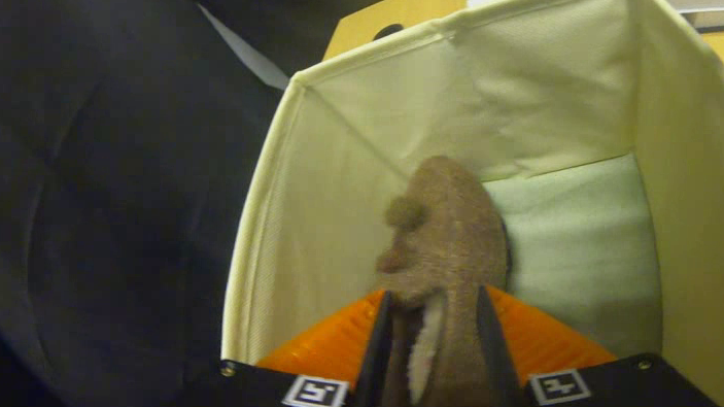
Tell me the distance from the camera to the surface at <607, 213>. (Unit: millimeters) Around 177 millimetres.
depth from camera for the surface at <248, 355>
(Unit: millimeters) Around 122 millimetres.
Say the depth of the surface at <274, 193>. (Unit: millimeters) Around 154 millimetres.
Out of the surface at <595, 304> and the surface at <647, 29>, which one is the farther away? The surface at <595, 304>.
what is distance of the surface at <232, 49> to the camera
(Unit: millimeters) Around 740 millimetres.
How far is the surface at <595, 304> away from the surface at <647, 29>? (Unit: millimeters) Around 181 millimetres.
